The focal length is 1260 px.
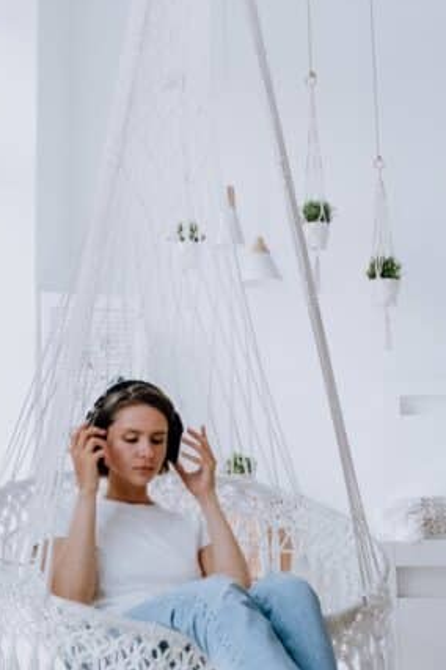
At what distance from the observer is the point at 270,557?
9.77 ft

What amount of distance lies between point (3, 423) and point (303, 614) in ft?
9.67

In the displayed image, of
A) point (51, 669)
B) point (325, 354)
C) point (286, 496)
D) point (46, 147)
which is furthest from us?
point (46, 147)

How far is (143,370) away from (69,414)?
2520 millimetres

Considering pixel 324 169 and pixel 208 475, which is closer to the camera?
pixel 208 475

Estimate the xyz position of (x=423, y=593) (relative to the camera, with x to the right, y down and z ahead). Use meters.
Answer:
(0.53, 0.68, 3.41)

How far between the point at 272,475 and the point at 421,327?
2.22 m

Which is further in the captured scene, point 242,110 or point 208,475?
point 242,110

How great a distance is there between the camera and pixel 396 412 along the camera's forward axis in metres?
5.01

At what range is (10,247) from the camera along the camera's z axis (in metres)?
4.86

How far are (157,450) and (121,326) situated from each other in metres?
2.41

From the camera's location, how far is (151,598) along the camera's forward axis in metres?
2.21

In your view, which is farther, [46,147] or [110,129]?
[46,147]

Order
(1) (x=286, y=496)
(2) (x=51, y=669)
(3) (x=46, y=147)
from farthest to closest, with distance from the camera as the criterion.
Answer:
(3) (x=46, y=147), (1) (x=286, y=496), (2) (x=51, y=669)

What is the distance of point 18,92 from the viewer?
4943mm

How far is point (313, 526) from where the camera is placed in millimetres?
3035

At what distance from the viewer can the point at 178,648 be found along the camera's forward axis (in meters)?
2.05

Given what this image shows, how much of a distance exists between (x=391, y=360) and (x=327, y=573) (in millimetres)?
2123

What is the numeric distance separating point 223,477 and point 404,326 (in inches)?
85.1

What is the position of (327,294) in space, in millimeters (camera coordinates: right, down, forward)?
(429, -167, 5195)

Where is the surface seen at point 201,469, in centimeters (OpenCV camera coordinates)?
(-4, 28, 262)

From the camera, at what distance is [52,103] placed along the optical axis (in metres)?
5.21

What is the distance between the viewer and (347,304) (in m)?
5.17
